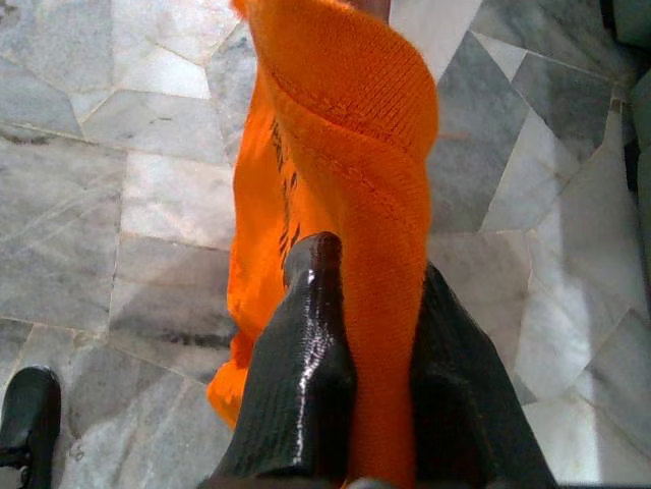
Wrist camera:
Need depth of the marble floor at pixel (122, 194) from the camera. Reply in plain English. The camera is separated from the marble floor at pixel (122, 194) by 70.1 centimetres.
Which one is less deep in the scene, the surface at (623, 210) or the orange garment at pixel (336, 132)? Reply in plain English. The surface at (623, 210) and the orange garment at pixel (336, 132) differ in depth, and the closer of them is the orange garment at pixel (336, 132).
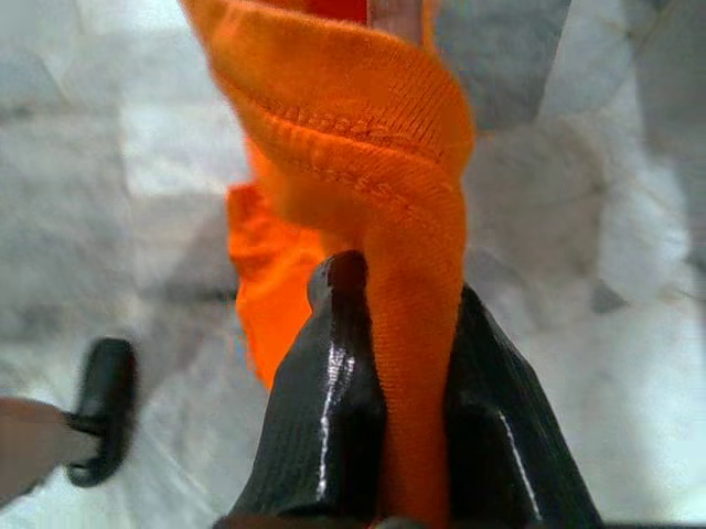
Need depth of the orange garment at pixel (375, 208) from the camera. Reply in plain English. The camera is separated from the orange garment at pixel (375, 208) by 6.2 centimetres.
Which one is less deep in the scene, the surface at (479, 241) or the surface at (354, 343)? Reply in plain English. The surface at (479, 241) and the surface at (354, 343) differ in depth, and the closer of them is the surface at (354, 343).
